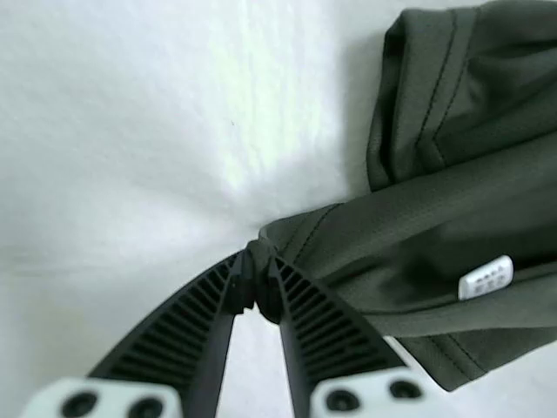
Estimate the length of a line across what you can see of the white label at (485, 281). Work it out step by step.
Actual size ≈ 1.0 cm
Edges: (478, 267), (491, 292)
Size in the image = √((491 − 478)² + (292 − 267)²) = 28 px
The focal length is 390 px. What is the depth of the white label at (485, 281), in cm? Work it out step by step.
Distance = focal length × actual size ÷ size in the image = 390 × 1.0 ÷ 28 = 13.9 cm
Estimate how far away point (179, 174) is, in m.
0.15
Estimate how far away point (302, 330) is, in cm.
9.2
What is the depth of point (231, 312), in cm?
11.3
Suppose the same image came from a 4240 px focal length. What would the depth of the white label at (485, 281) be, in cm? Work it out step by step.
Distance = focal length × actual size ÷ size in the image = 4240 × 1.0 ÷ 28 = 151.4 cm
